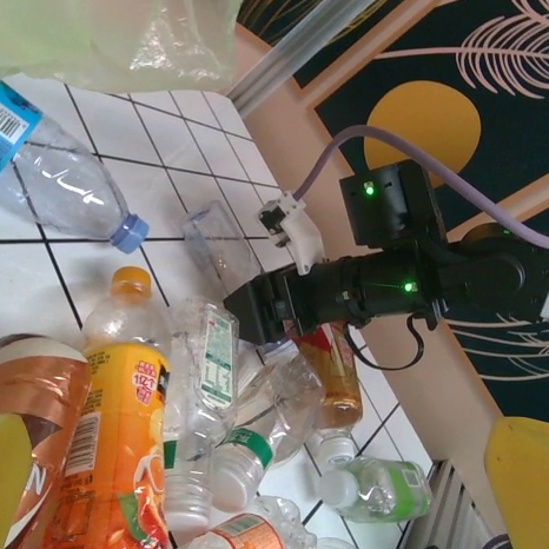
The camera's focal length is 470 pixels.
1. Is the orange cap at pixel (131,278) to the left of the tool center point of the end effector? Reply YES or NO.
YES
2. Moving 0.14 meters along the pointing direction, do the gripper's fingertips overshoot the orange cap at pixel (131,278)? Reply YES or NO.
NO
